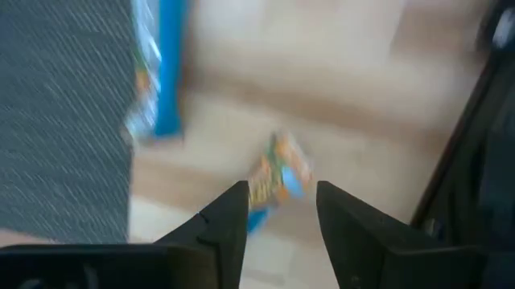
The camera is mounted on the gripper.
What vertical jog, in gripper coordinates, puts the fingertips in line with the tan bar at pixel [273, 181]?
down 30 millimetres
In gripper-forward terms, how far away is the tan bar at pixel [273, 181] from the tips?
roughly 65 millimetres
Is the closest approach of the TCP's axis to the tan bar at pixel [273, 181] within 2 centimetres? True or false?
false
